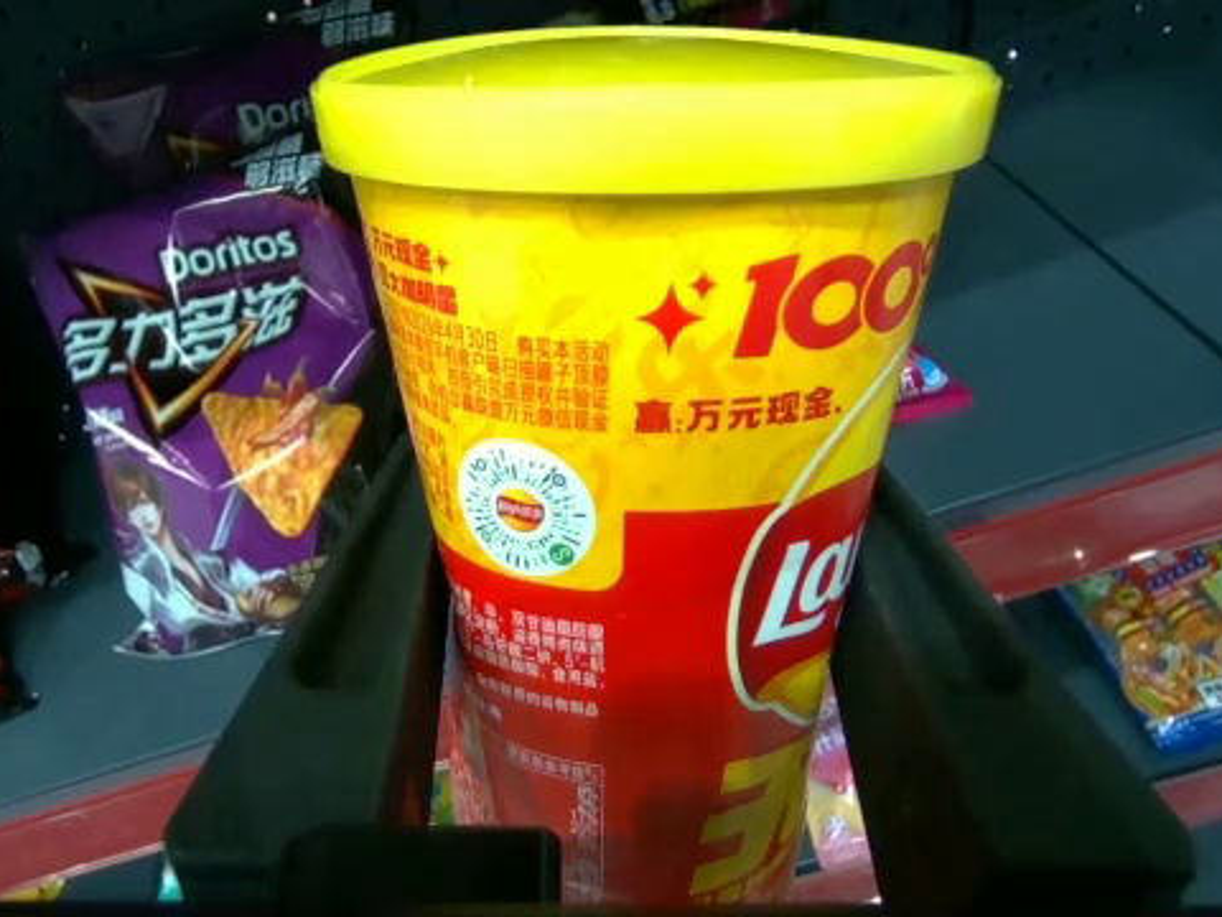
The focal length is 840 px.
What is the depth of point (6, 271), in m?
0.535
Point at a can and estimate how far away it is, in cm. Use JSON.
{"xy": [653, 194], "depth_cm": 5.9}
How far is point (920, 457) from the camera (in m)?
0.374
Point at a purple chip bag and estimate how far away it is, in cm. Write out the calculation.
Pixel: (204, 291)
Edge pixels: (93, 439), (354, 378)
Size in the image = √((354 - 93)² + (439 - 378)²) = 268 px
Physical size ≈ 12.8 cm
Distance = focal length × physical size / size in the image = 840 × 12.8 / 268 = 40.1 cm
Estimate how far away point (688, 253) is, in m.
0.062
